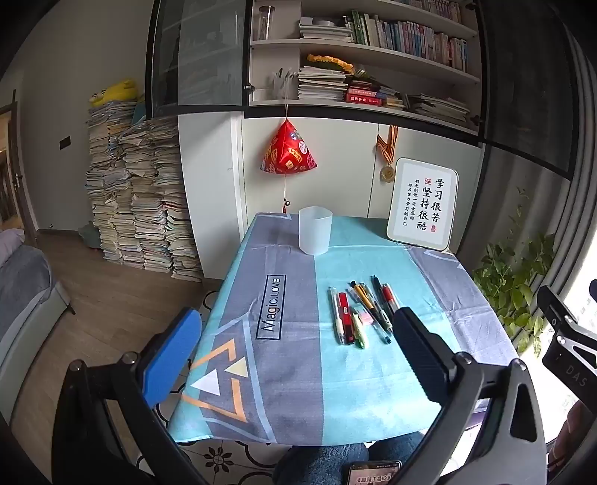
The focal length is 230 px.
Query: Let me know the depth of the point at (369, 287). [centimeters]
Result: Roughly 44.3cm.
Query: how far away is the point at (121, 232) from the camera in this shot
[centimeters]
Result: Roughly 112.5cm.
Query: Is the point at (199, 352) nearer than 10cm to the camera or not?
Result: No.
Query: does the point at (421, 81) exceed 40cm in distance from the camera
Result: Yes.
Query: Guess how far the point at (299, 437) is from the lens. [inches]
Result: Roughly 7.9in.
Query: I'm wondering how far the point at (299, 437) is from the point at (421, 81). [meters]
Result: Roughly 1.383m.
